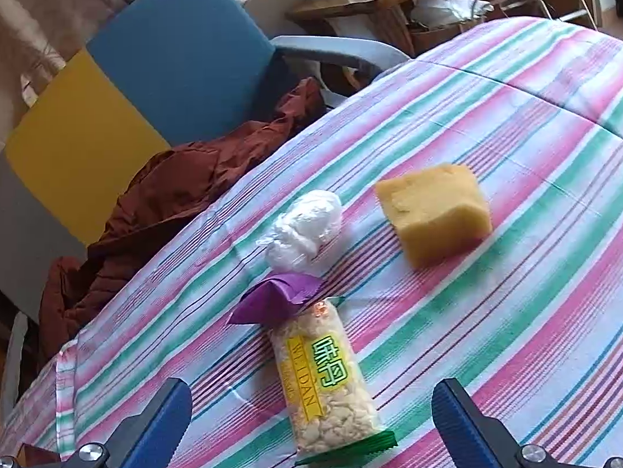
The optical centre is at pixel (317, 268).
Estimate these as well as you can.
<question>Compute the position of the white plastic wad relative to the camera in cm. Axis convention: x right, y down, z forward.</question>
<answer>(-0.4, -4.0, 25.1)</answer>
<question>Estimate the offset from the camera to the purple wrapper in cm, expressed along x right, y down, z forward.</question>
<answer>(-2.3, 1.0, 23.0)</answer>
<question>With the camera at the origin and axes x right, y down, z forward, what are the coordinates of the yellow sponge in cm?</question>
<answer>(7.7, -3.9, 20.0)</answer>
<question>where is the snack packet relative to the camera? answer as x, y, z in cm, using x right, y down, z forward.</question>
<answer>(1.0, 5.9, 19.2)</answer>
